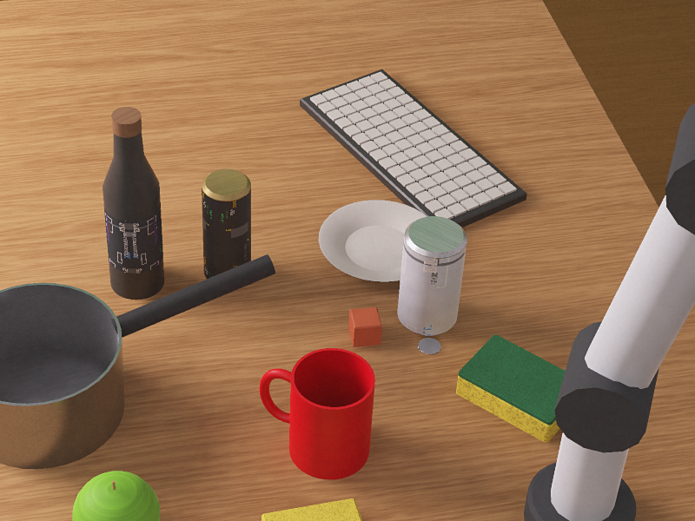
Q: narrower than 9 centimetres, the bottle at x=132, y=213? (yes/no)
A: yes
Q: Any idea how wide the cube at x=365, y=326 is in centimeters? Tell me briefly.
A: About 3 centimetres, judging by the image.
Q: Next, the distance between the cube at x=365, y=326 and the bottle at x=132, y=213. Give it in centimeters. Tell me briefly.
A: Estimated: 27 centimetres.
